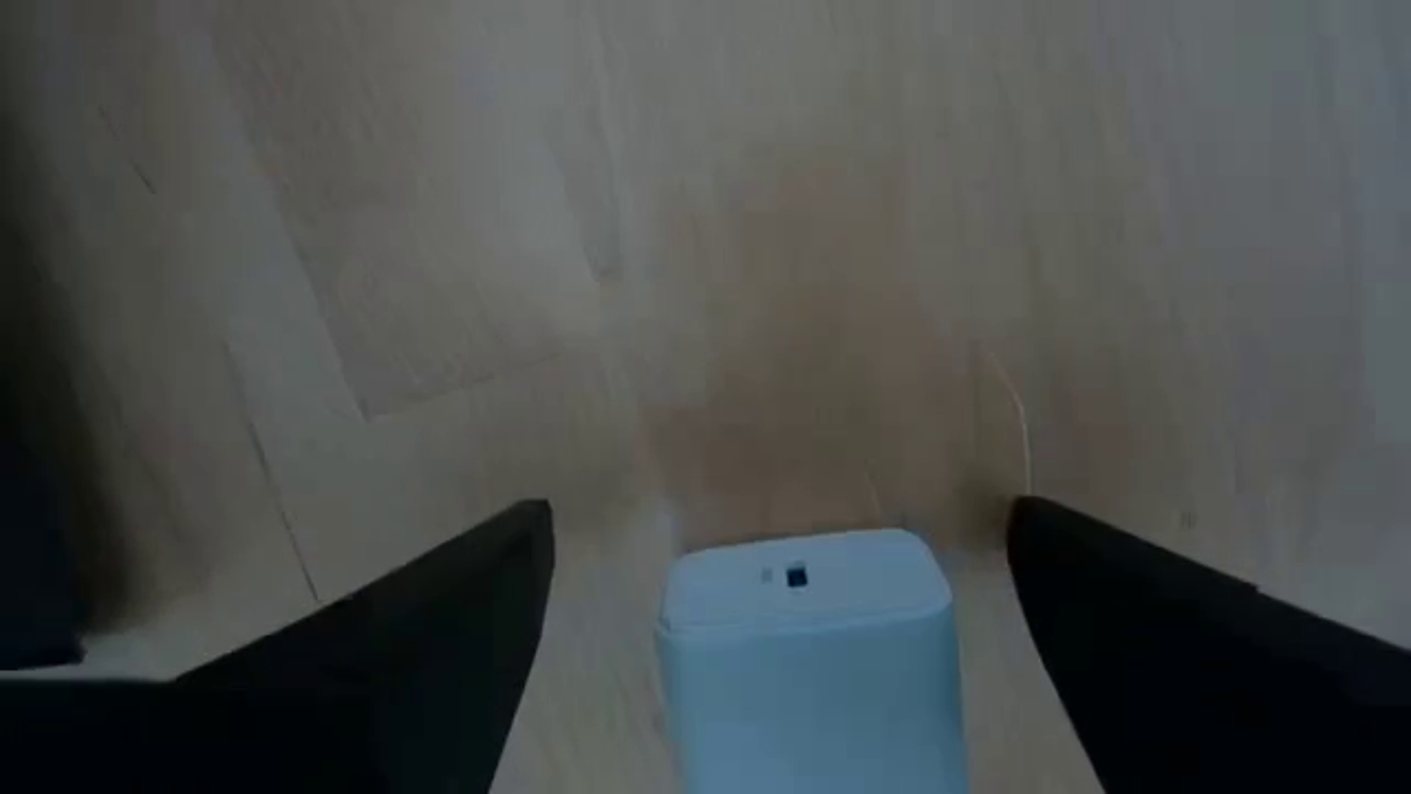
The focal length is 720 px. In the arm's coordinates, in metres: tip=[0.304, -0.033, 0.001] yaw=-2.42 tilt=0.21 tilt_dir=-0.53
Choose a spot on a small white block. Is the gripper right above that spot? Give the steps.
Small white block: pixel (814, 658)
Going straight down, the gripper lands at: (782, 522)
Error right in the picture: about 0.003 m
Error up in the picture: about -0.008 m
Picture right, in the arm's axes = (cos(yaw), sin(yaw)) = (cos(-2.42), sin(-2.42)) = (-0.751, -0.661)
Picture up, in the arm's axes = (-sin(yaw), cos(yaw)) = (0.661, -0.751)
Move = error right * picture right + error up * picture up = 0.003 * (-0.751, -0.661) + (-0.008) * (0.661, -0.751) = (-0.008, 0.004) m
Goal = tip + move = (0.304, -0.033) + (-0.008, 0.004) = (0.296, -0.029) m
Length of the move = sqrt((-0.008)^2 + 0.004^2) = 0.009 m
Lined up (within 0.02 m)? 0.009 < 0.02, so yes
